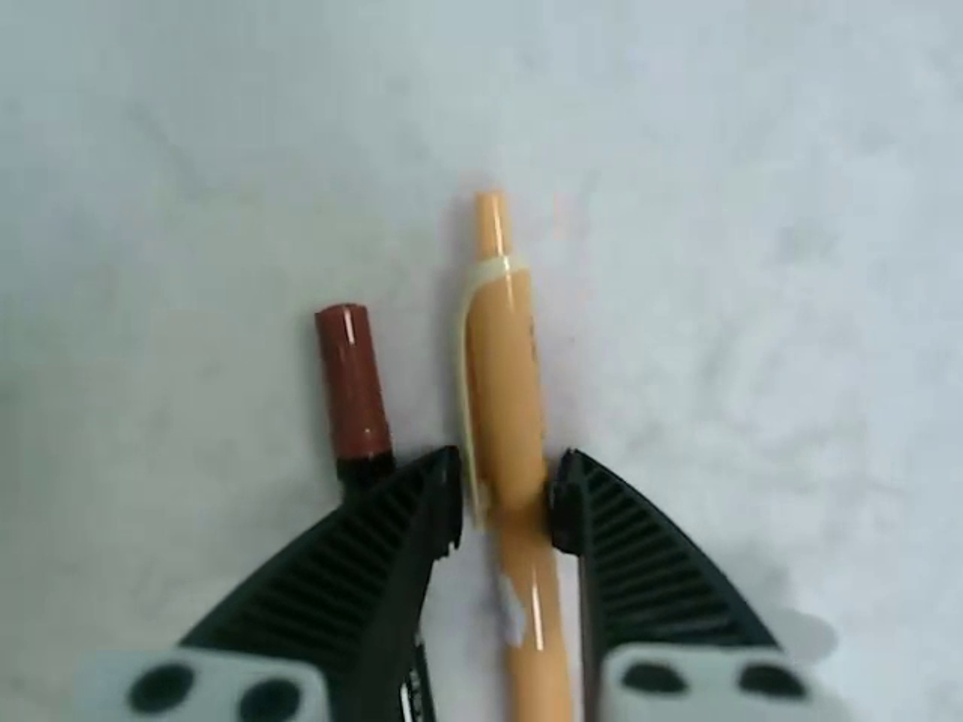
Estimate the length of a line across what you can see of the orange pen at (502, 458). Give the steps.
Actual size ≈ 1.5 cm
Edge pixels: (468, 462), (543, 455)
Size in the image = √((543 − 468)² + (462 − 455)²) = 75 px
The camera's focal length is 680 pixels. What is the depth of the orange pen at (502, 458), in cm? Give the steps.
Depth = focal length × actual size ÷ size in the image = 680 × 1.5 ÷ 75 = 13.6 cm
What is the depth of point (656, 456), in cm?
13.8
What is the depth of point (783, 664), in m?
0.079
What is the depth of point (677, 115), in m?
0.127
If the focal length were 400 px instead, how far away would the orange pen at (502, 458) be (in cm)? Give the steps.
Depth = focal length × actual size ÷ size in the image = 400 × 1.5 ÷ 75 = 8.0 cm
